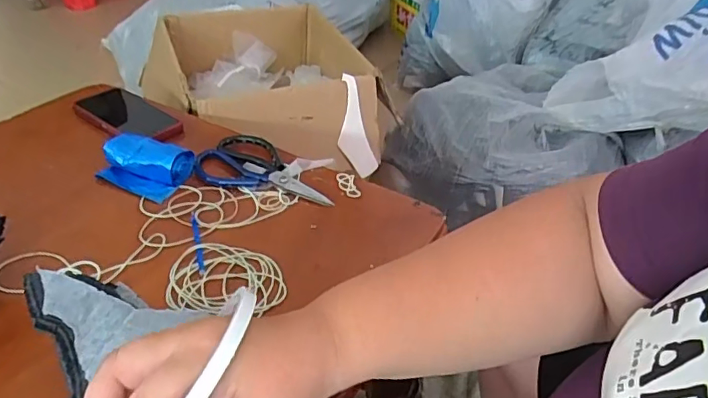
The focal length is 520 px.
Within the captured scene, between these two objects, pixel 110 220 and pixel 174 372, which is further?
pixel 110 220

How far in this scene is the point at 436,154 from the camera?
1.036 m

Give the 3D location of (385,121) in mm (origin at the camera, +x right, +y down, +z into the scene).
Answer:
(70, -174, 1180)

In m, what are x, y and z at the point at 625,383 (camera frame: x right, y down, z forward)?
(0.130, 0.089, 0.252)

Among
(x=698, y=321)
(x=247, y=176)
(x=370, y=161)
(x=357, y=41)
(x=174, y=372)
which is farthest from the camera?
(x=357, y=41)

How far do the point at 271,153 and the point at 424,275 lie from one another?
41.5cm

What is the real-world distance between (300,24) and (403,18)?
1139 millimetres

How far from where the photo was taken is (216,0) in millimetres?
1454

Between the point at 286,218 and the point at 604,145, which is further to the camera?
the point at 604,145

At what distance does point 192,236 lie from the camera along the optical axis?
22.36 inches

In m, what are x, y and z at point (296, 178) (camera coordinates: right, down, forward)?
(-0.072, -0.026, 0.663)

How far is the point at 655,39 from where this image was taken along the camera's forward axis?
0.963 meters

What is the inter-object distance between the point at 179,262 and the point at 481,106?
721mm

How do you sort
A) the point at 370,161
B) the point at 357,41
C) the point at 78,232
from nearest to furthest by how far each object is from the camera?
1. the point at 78,232
2. the point at 370,161
3. the point at 357,41

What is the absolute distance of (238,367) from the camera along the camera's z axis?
26.3cm

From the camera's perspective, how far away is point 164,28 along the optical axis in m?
1.046

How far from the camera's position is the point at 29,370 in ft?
1.385

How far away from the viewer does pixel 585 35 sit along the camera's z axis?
1.370 metres

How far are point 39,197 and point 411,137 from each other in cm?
68.8

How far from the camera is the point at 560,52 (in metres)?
1.419

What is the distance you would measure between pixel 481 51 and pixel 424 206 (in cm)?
101.9

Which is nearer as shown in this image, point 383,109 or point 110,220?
point 110,220

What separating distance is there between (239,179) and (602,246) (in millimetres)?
451
